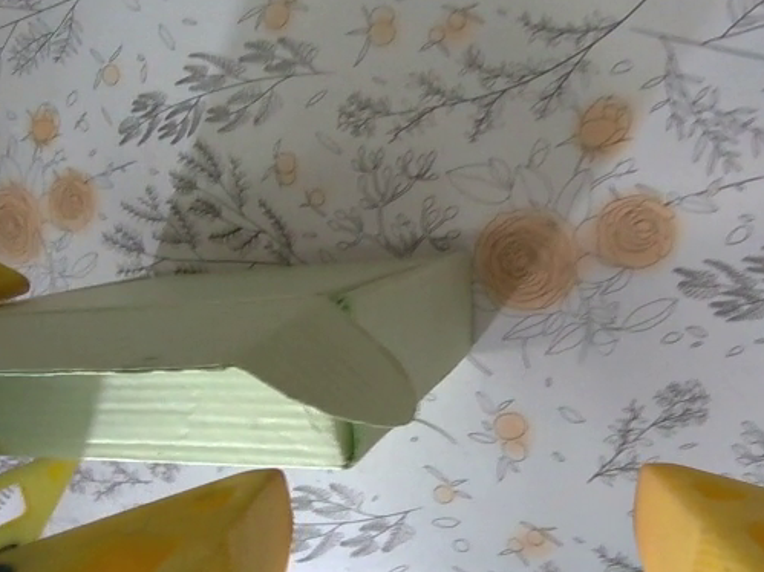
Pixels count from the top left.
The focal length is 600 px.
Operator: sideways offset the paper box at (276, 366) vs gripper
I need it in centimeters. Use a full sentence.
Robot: For the fingers to line up with the paper box at (276, 366), the hand should shift 3.4 centimeters to the left.
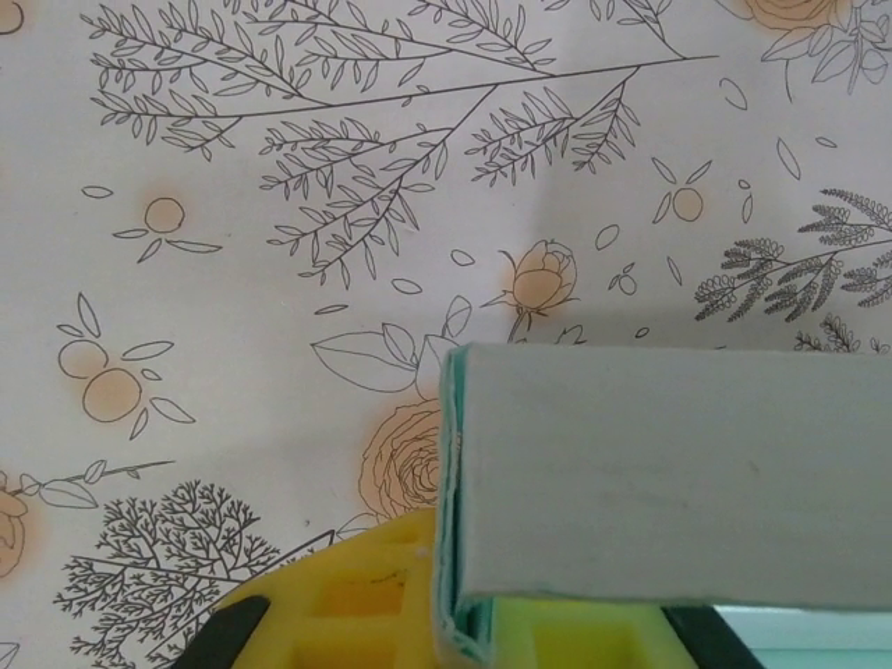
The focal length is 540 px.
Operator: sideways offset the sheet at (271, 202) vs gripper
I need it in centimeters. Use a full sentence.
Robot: For the fingers to line up with the sheet at (271, 202), the hand should shift 4.4 centimeters to the left.
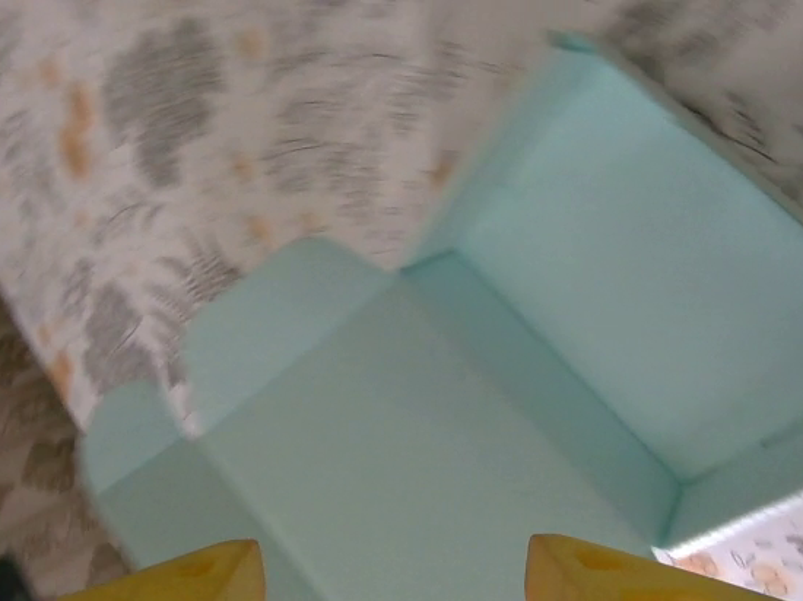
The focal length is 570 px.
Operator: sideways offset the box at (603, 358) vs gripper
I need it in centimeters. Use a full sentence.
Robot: For the fingers to line up with the box at (603, 358), the hand should shift 8.9 centimeters to the right.
